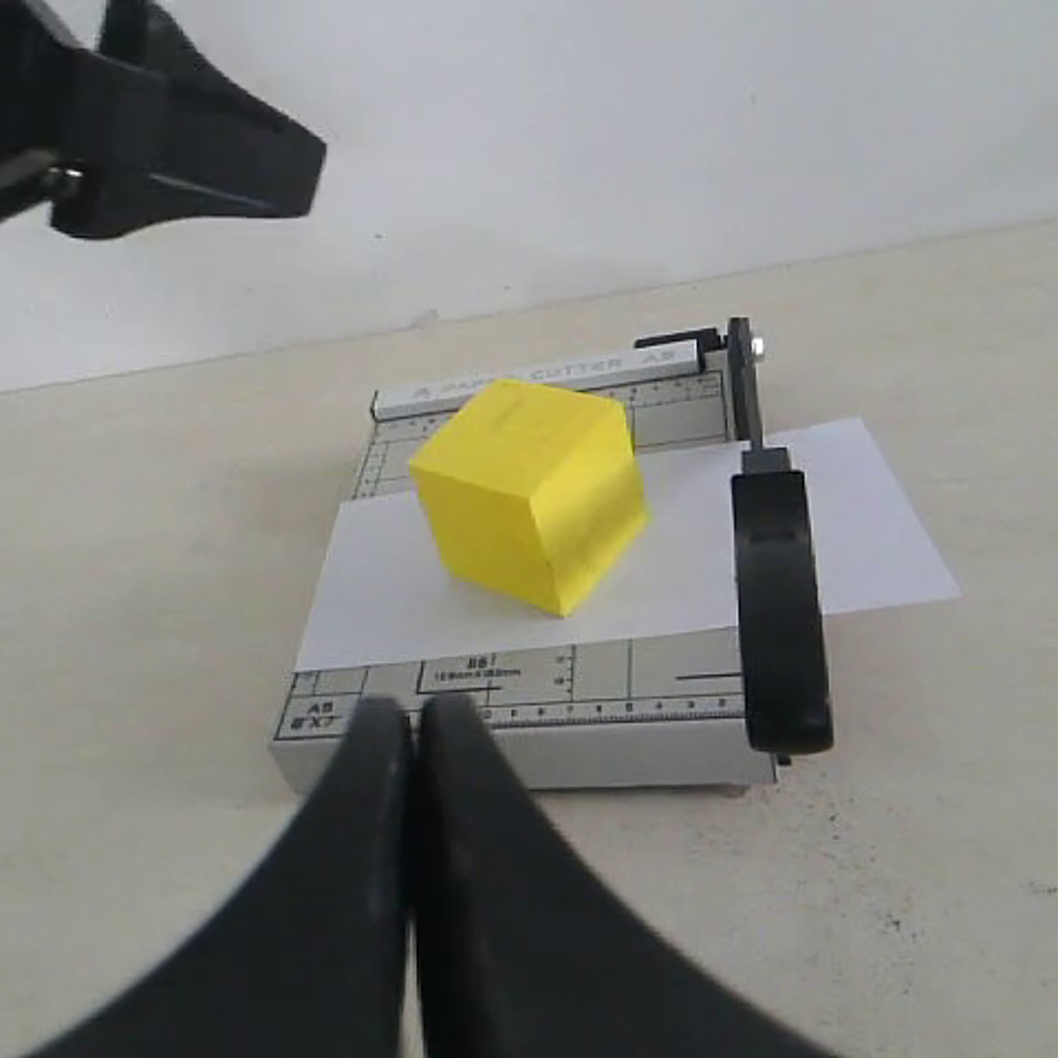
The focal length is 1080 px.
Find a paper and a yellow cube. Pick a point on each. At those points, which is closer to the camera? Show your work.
Paper: at (391, 605), depth ≈ 44.5 cm
Yellow cube: at (527, 483), depth ≈ 37.8 cm
Compare the depths: 37.8 < 44.5
Closer: yellow cube
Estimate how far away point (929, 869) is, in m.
0.33
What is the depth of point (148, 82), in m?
0.28
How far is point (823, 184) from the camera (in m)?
0.59
